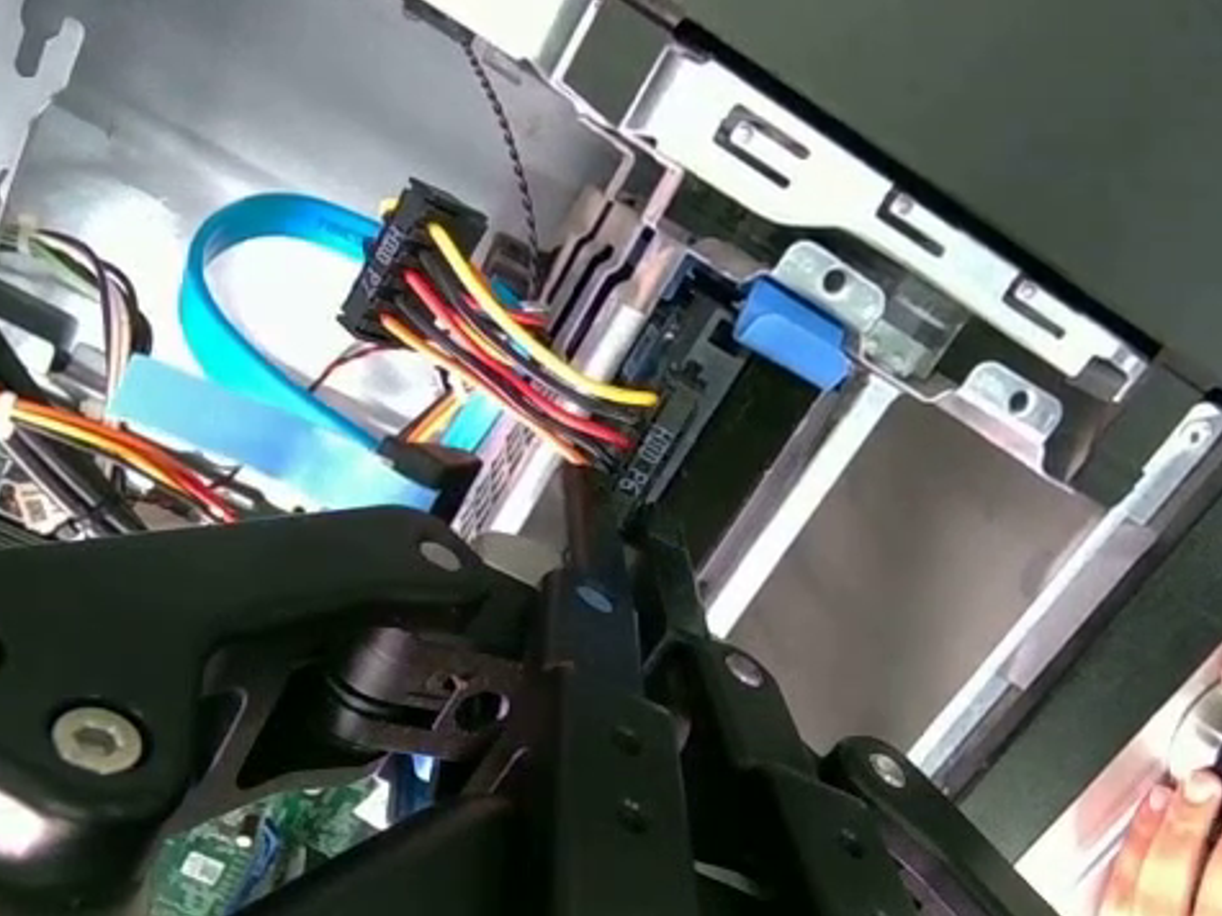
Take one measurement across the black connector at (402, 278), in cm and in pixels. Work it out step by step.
True size ≈ 2.5 cm
Edges: (365, 338), (453, 199)
Size in the image = √((453 - 365)² + (338 - 199)²) = 165 px
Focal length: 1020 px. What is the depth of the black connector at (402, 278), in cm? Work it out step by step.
Distance = focal length × true size / size in the image = 1020 × 2.5 / 165 = 15.5 cm
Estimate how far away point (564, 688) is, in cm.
9.7
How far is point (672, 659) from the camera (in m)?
0.126
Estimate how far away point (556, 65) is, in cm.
12.4
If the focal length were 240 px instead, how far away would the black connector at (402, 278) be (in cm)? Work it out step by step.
Distance = focal length × true size / size in the image = 240 × 2.5 / 165 = 3.6 cm
